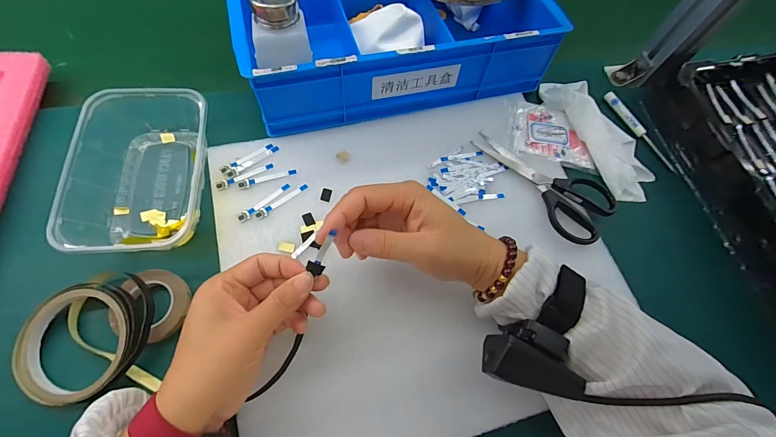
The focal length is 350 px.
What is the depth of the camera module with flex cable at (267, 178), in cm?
36.8
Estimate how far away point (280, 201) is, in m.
0.358
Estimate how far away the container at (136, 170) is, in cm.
34.0
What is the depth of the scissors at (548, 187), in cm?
38.4
